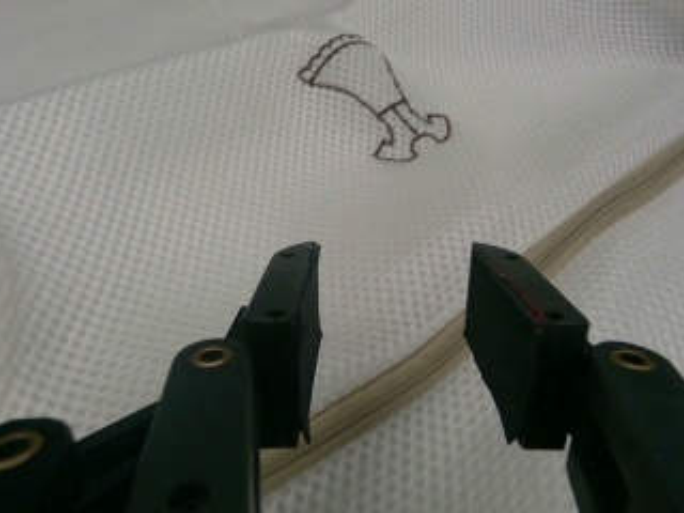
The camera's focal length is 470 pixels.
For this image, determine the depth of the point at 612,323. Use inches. about 6.2 in
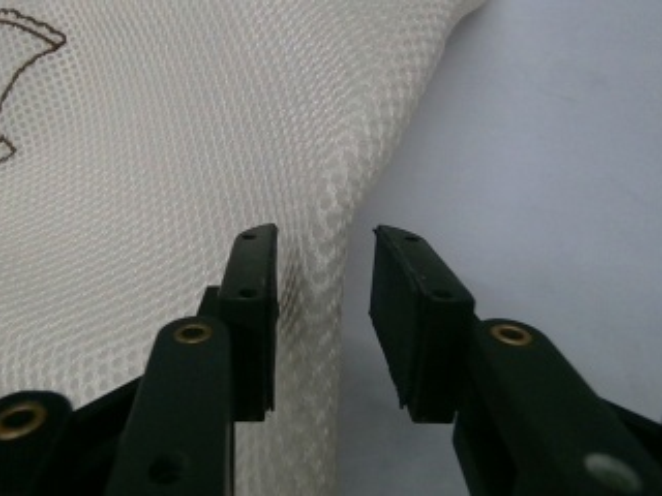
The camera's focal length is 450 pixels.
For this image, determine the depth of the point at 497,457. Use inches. about 2.6 in
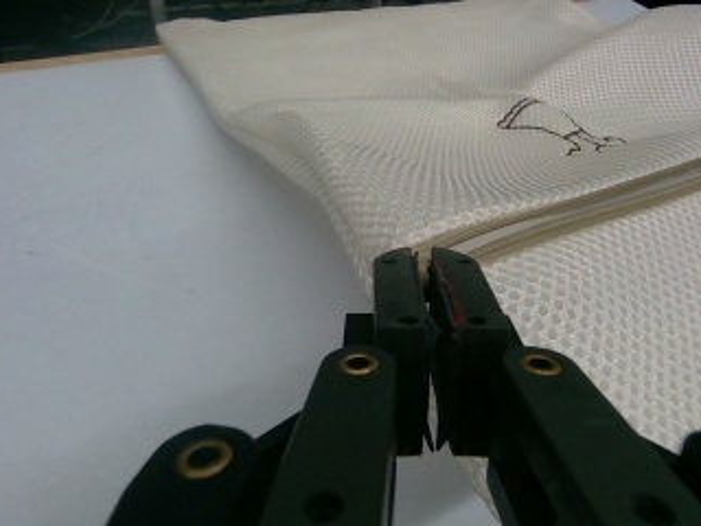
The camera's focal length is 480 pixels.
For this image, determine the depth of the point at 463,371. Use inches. about 3.1 in
